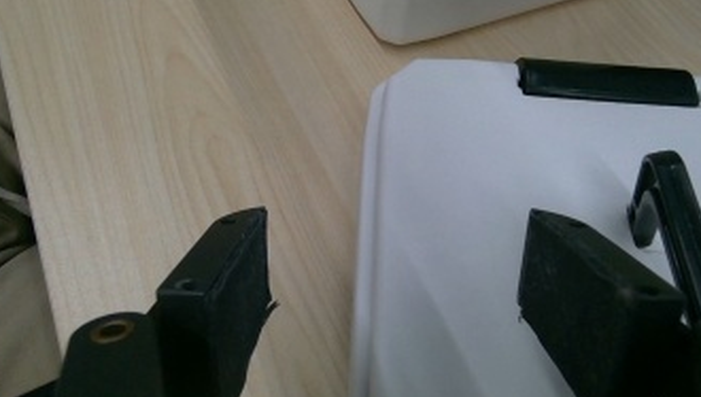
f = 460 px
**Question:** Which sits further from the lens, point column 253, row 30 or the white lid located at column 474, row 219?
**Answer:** Point column 253, row 30.

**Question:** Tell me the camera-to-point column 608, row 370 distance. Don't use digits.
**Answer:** Seven centimetres.

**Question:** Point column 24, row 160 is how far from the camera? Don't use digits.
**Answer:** Eighteen centimetres.

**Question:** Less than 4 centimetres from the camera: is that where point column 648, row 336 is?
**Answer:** No.

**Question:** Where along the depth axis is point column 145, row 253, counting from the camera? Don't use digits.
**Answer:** Sixteen centimetres.

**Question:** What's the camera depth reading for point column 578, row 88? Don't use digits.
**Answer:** Seventeen centimetres.

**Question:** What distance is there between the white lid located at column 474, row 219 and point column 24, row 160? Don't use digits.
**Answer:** Seventeen centimetres.

